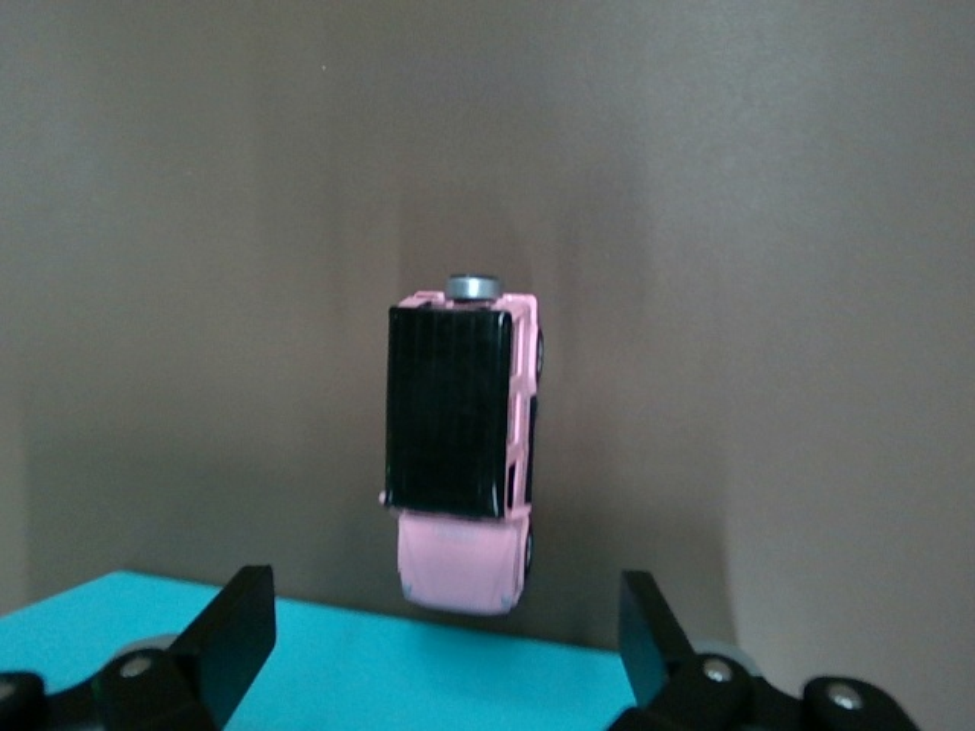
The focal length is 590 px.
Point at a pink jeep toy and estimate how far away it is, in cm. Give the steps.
Position in the image: (465, 343)
Opposite edges: (454, 610), (468, 276)
Apparent size = √((468 − 454)² + (610 − 276)²) = 334 px
True size ≈ 9.5 cm
Distance = focal length × true size ÷ apparent size = 590 × 9.5 ÷ 334 = 16.8 cm
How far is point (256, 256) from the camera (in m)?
0.210
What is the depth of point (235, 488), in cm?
21.9
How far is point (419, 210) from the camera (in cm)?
19.8
